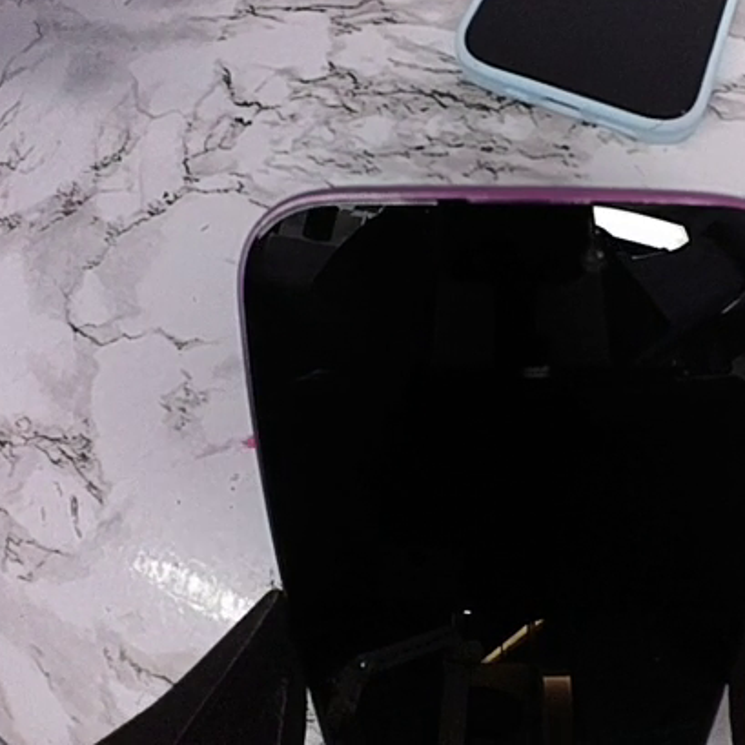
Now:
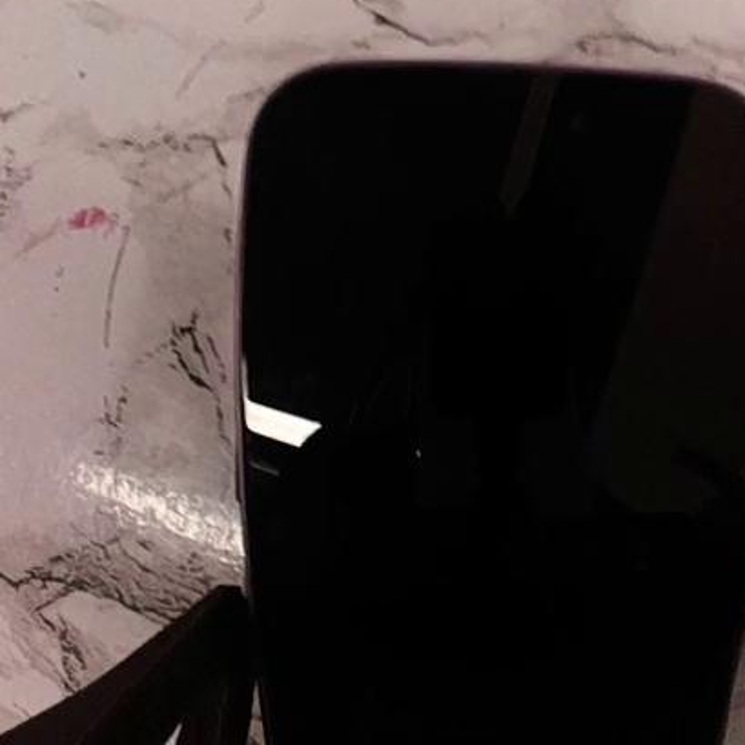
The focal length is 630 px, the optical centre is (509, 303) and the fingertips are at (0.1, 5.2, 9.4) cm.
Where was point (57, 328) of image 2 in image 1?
[234, 517]
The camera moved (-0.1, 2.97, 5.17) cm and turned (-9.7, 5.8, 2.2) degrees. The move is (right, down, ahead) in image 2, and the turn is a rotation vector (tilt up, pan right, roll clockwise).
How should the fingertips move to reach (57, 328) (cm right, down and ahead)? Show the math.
Same point in image 1: (234, 517)
Lens distortion: too large to triangulate
Depth ≈ 9.9 cm
Right of the camera ≈ -8.6 cm
Down from the camera ≈ 0.5 cm
From the fingertips = (right, down, depth) - fingertips = (-8.6, 0.5, 9.9) - (0.1, 5.2, 9.4) = (-8.7, -4.7, 0.5) cm
Would closing now pinch that exact spot? no
